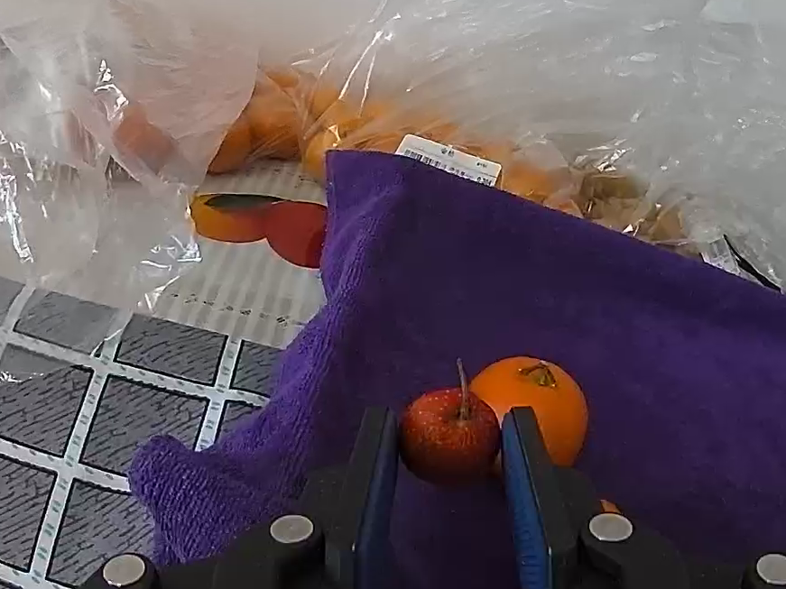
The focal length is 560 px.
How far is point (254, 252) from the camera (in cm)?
24.1
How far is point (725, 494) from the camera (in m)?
0.195
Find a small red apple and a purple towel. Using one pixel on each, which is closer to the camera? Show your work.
Small red apple: at (448, 427), depth ≈ 11.4 cm
Purple towel: at (735, 402), depth ≈ 24.6 cm
Depths: 11.4 < 24.6
Closer: small red apple
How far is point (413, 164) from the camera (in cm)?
25.8
